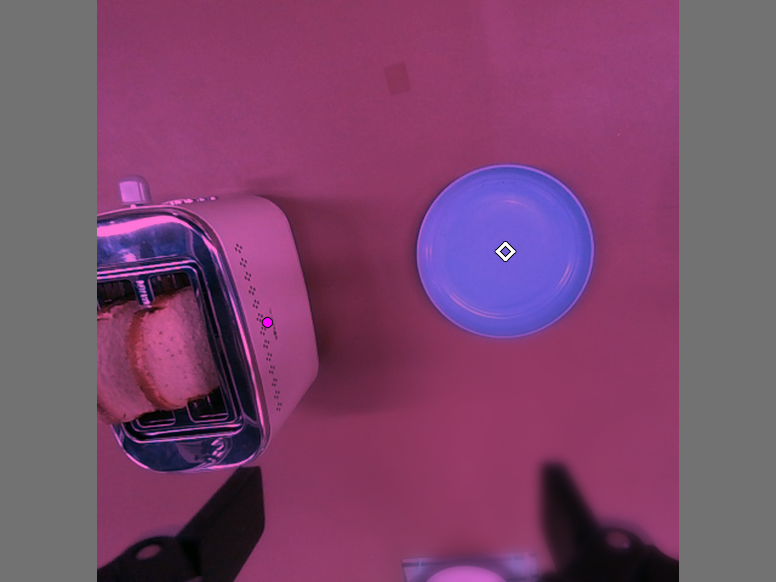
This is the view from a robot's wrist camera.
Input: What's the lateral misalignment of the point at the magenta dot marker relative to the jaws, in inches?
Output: left 5.9
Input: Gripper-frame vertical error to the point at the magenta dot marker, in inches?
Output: up 0.4
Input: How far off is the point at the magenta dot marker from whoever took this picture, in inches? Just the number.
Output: 17.7
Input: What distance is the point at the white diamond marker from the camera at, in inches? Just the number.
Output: 21.4
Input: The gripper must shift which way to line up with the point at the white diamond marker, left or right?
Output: right
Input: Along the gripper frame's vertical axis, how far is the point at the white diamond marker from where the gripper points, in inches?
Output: up 3.1
